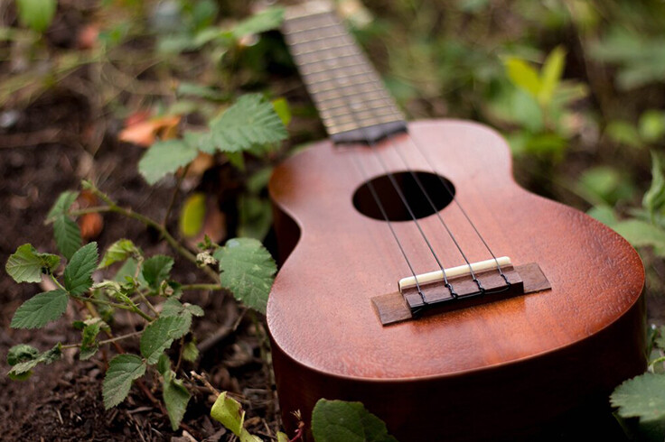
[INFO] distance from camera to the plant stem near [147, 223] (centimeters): 56.1
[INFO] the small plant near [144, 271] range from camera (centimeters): 49.3
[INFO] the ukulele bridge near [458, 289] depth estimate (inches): 17.7
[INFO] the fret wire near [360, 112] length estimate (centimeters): 4.3
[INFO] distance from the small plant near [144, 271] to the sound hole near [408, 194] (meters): 0.161
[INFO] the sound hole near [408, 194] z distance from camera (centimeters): 56.4
